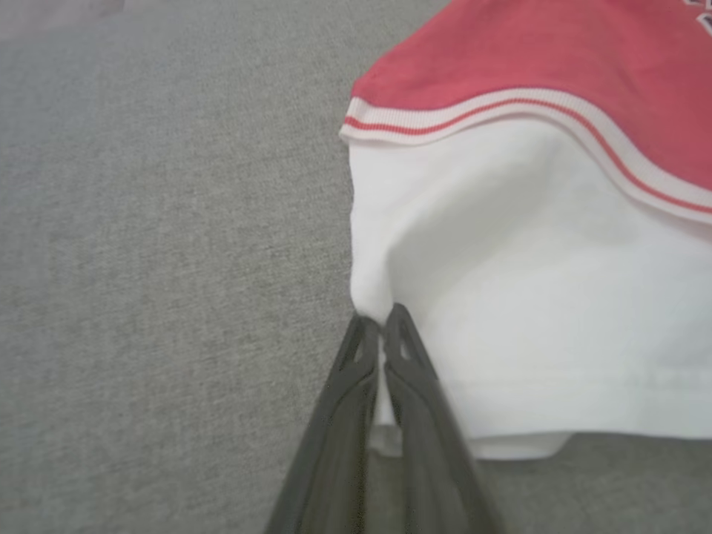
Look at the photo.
Tell me how much more distant pixel (294, 130) is than pixel (188, 469).
57 mm behind.

From where the camera is, is pixel (236, 34) the more distant one compared to the white sleeve at (572, 311)?
yep

Please determine how far apart the white sleeve at (572, 311) and pixel (188, 469) are.
I'd say 105 mm.

